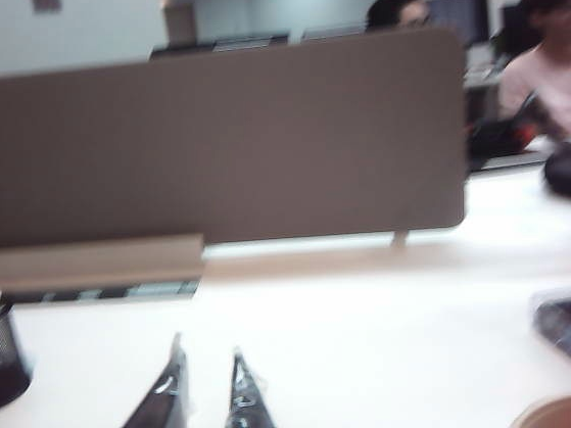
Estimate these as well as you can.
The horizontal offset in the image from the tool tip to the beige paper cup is 22 cm to the right.
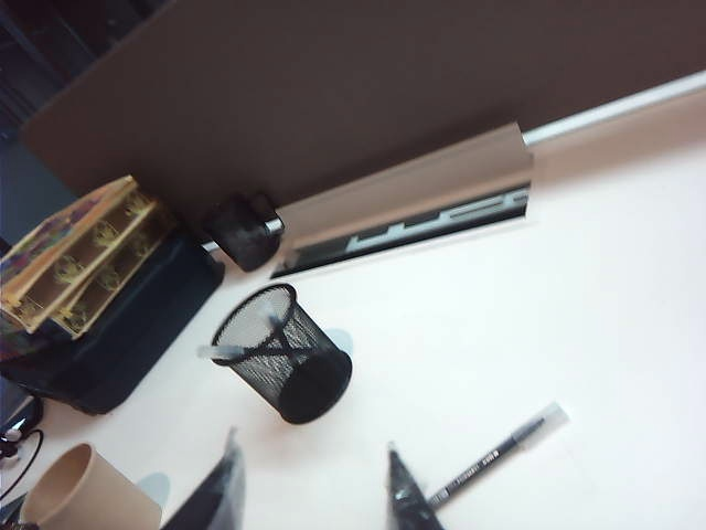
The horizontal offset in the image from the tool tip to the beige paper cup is 21 cm to the left.
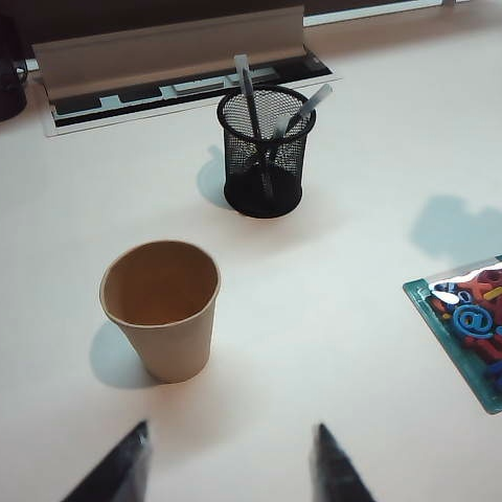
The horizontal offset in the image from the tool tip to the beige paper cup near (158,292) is 8 cm to the left.
